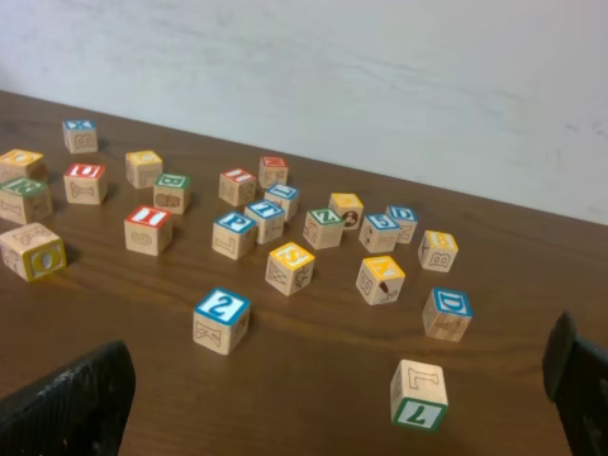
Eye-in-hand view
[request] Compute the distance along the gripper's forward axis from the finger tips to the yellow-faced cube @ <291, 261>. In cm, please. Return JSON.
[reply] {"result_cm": 23.3}
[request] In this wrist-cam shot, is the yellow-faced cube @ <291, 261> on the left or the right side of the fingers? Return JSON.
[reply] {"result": "left"}
